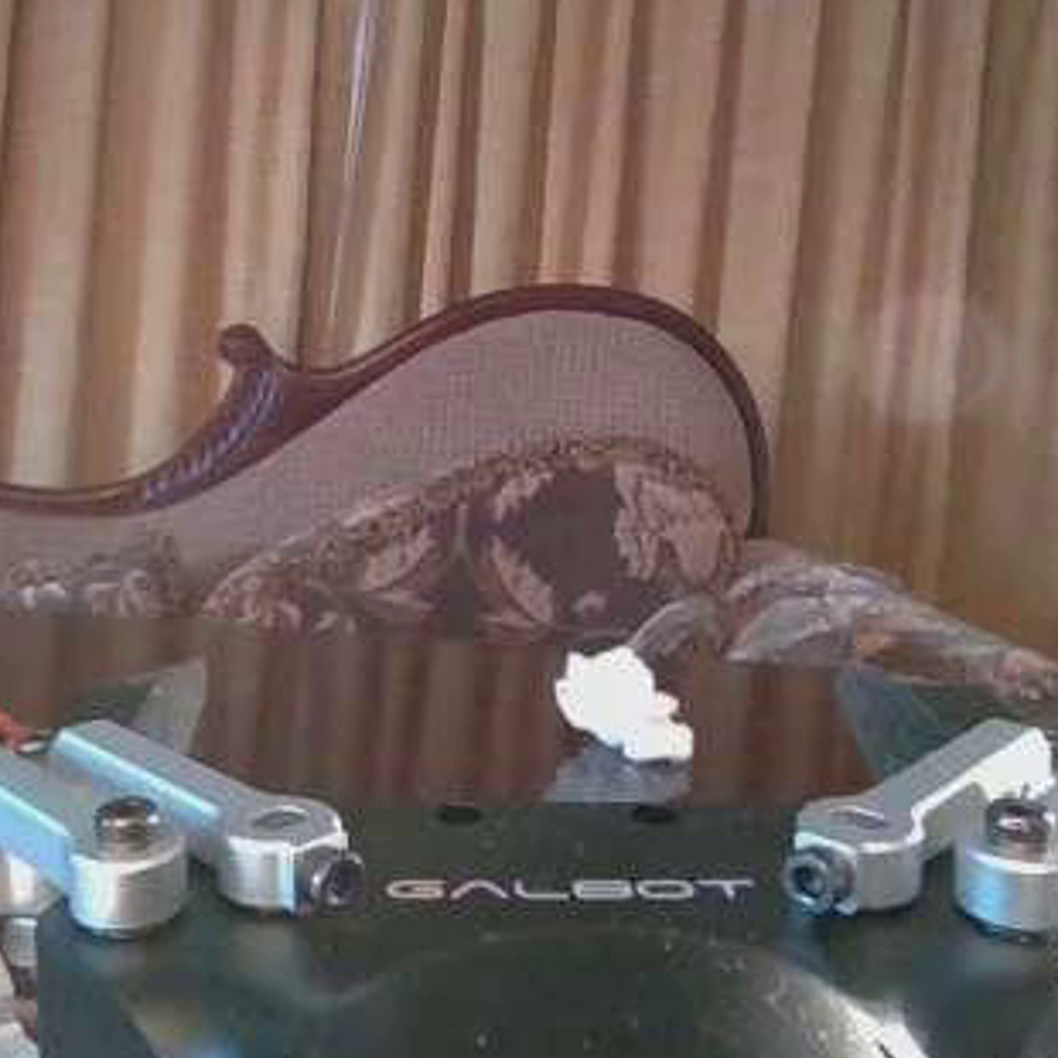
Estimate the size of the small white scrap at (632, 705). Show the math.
True span: about 6.6 cm
Edge pixels: (569, 668), (689, 739)
Span in the image = sqrt((689 - 569)^2 + (739 - 668)^2) = 139 px
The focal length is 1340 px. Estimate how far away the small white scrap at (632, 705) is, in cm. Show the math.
Distance from the camera = focal length * true span / span in the image = 1340 * 6.6 / 139 = 63.6 cm
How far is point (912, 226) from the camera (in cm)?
262.5
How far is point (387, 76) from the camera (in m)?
2.47
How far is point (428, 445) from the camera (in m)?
1.92
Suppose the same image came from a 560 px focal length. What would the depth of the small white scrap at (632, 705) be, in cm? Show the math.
Distance from the camera = focal length * true span / span in the image = 560 * 6.6 / 139 = 26.6 cm
